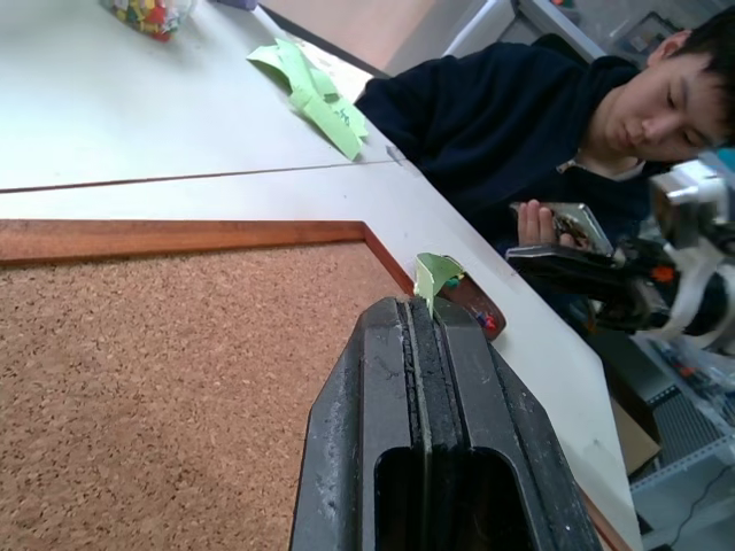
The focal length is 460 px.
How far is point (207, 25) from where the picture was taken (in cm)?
47.2

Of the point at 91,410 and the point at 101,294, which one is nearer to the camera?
the point at 91,410

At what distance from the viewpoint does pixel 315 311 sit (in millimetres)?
242

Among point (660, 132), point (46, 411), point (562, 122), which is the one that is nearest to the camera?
point (46, 411)

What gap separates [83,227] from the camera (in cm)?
17.2

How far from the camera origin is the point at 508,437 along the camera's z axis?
0.199 feet

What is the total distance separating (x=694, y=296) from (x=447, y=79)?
608 millimetres

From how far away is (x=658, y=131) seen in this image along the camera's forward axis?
0.631 meters

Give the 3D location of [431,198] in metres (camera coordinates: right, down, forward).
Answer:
(0.091, -0.121, 0.657)

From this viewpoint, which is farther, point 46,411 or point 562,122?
point 562,122

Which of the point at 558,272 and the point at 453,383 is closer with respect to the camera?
the point at 453,383

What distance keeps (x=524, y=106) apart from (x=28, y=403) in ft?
2.521

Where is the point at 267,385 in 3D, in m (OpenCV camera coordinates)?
(-0.041, 0.042, 0.185)

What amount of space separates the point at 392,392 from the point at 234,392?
123mm

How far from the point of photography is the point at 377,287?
1.019 feet

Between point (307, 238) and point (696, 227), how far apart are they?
236mm

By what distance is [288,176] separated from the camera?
0.361 metres

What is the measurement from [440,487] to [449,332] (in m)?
0.025

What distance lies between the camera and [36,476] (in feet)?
0.374

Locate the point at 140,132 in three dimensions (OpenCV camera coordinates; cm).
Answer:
(-13.5, -8.9, 26.7)

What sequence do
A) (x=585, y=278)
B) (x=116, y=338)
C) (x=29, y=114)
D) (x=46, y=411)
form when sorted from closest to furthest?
(x=46, y=411) → (x=116, y=338) → (x=29, y=114) → (x=585, y=278)

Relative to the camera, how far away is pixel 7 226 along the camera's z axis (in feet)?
0.496

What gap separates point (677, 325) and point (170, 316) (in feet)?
0.963
